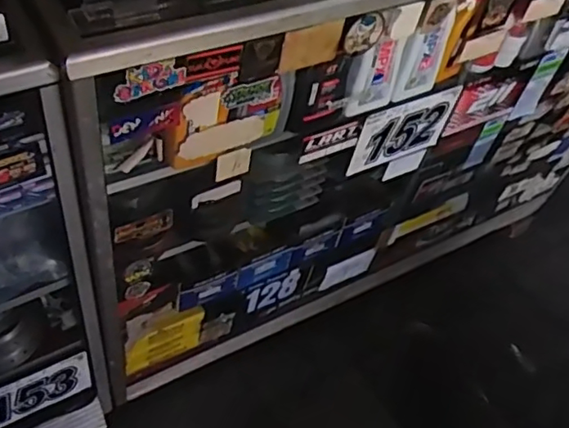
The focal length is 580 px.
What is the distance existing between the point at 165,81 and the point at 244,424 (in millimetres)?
958

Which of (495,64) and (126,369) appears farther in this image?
(126,369)

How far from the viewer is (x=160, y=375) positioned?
4.527ft

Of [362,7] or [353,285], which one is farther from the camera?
[353,285]

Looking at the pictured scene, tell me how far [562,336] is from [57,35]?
1.56 m

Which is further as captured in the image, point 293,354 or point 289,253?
point 293,354

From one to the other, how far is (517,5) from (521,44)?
0.12 meters

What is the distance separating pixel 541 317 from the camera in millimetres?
1738

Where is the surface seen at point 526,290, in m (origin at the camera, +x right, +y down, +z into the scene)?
(0.704, 0.222, 1.807)

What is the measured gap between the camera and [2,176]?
2.355 feet

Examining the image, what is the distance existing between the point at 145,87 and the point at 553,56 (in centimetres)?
90.3

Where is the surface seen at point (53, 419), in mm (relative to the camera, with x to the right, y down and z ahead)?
(-506, 448, 1244)

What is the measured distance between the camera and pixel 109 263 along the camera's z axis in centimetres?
91.9

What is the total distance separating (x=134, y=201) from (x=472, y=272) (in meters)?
1.23

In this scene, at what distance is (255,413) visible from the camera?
4.615 ft

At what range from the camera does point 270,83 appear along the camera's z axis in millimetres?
827

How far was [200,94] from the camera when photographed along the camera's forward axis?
76.0 centimetres

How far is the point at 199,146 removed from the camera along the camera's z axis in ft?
2.75

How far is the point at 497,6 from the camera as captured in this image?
0.99 metres

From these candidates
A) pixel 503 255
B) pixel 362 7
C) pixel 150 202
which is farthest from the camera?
pixel 503 255

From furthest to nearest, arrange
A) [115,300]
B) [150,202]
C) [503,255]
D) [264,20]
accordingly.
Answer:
[503,255] → [115,300] → [150,202] → [264,20]

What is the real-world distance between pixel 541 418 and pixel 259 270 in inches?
31.18

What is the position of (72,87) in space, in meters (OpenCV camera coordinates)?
(-0.243, -0.145, 0.640)
